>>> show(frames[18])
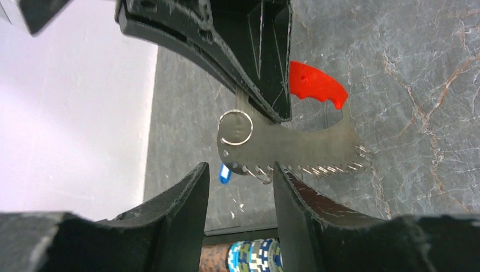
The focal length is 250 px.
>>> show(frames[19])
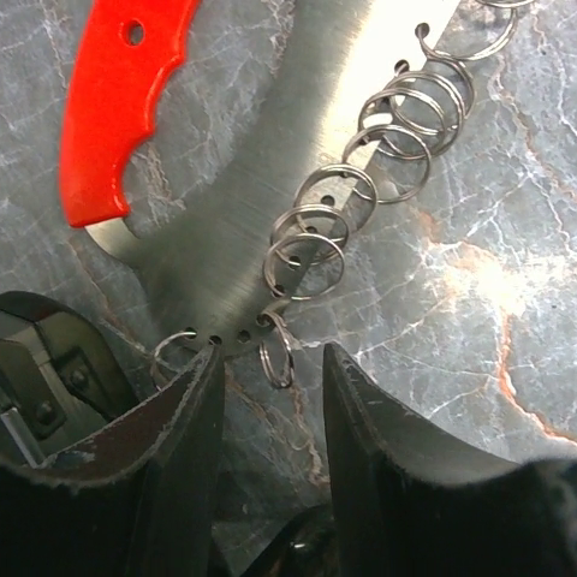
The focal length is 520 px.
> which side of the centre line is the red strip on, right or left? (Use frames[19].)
left
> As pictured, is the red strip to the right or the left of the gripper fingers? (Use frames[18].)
right
